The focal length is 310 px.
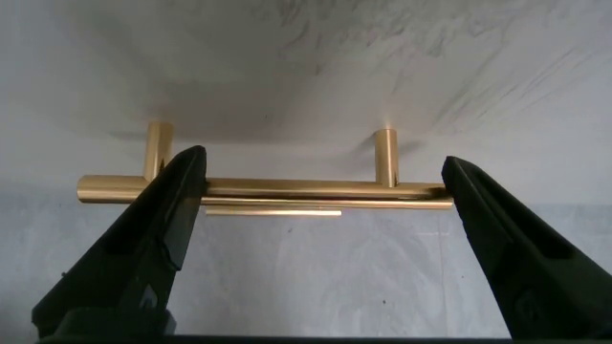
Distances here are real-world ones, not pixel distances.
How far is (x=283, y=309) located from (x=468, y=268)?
0.311 meters

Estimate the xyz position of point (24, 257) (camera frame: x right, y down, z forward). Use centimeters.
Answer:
(-44.0, 13.6, 48.8)

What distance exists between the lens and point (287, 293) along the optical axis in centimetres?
49.6

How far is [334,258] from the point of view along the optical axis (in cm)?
50.2

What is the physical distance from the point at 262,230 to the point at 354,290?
176 millimetres

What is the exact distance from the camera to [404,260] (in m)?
0.506

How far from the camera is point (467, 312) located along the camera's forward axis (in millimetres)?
523

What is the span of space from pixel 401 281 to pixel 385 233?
0.082m

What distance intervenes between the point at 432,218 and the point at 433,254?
6.0 centimetres

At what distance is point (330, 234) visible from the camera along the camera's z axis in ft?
1.655

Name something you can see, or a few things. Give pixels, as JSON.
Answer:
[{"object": "gold handle", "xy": [286, 189]}]

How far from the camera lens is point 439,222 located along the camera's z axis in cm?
51.1

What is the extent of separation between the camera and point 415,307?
0.512 m

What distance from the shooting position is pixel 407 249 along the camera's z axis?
0.507 m

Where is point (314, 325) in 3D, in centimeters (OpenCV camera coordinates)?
(1.6, 24.7, 49.7)
